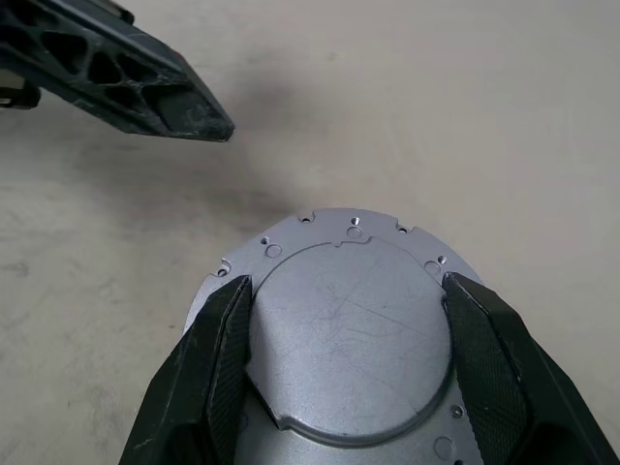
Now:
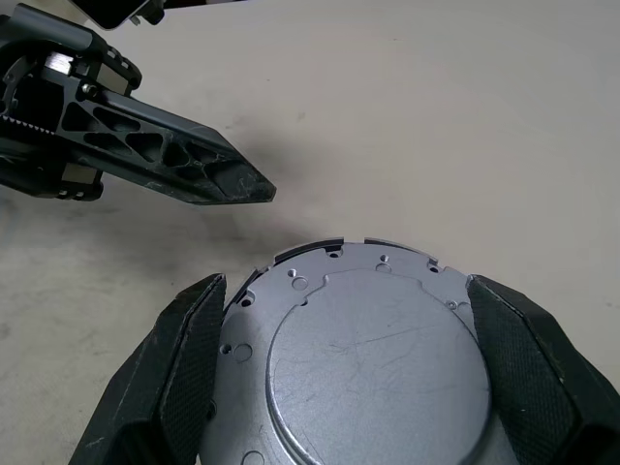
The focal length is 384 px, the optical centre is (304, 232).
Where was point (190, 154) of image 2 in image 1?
moved
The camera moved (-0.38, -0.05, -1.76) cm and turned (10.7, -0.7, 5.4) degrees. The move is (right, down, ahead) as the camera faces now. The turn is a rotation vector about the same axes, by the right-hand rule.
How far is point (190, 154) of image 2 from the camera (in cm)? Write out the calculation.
Same point in image 1: it moved, so can't triangulate
Depth ≈ 11.6 cm
